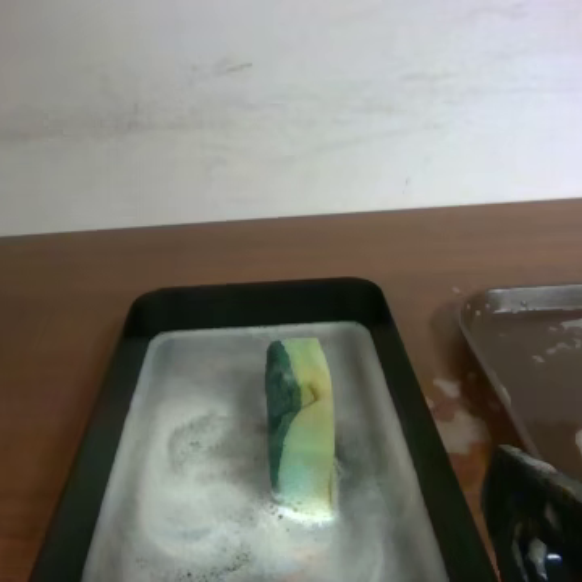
<question>How far is the foamy sponge located at x=299, y=395 from where the fingertips are? Roughly is fine.</question>
<answer>Approximately 200 millimetres.</answer>
